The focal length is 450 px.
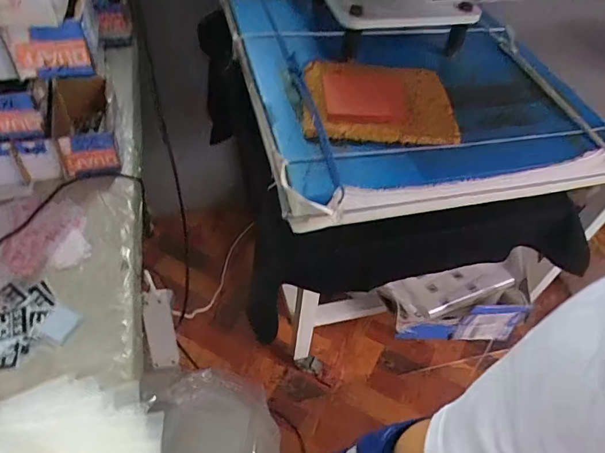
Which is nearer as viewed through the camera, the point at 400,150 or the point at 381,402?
the point at 400,150

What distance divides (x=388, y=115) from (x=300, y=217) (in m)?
0.153

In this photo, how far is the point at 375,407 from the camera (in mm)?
1243

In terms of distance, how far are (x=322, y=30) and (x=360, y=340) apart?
101.1cm

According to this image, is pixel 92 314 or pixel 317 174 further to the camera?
pixel 92 314

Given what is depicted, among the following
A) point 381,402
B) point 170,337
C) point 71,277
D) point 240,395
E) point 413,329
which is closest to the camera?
point 71,277

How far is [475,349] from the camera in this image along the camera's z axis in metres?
1.373

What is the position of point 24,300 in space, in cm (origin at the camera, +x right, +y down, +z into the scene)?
(-35.3, 9.4, 56.5)

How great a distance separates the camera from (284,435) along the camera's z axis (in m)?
1.175

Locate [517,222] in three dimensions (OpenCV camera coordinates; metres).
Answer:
(0.274, -0.006, 0.569)

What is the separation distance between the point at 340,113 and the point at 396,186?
0.104m

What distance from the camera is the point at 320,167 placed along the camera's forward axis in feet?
1.467

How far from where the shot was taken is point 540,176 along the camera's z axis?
0.492 meters

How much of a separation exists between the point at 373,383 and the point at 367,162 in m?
1.023

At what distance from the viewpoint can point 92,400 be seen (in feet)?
1.609

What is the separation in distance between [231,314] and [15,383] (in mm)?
855

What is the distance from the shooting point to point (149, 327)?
688mm

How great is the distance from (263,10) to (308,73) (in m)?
0.198

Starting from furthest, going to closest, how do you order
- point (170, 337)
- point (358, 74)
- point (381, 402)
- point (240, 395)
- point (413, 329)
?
point (381, 402)
point (413, 329)
point (240, 395)
point (170, 337)
point (358, 74)

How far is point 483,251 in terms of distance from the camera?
0.603m

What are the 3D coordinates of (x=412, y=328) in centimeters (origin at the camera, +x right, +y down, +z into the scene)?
(27.4, 25.5, 111.4)

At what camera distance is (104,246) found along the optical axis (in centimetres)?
62.9

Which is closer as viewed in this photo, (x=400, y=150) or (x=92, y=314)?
(x=400, y=150)
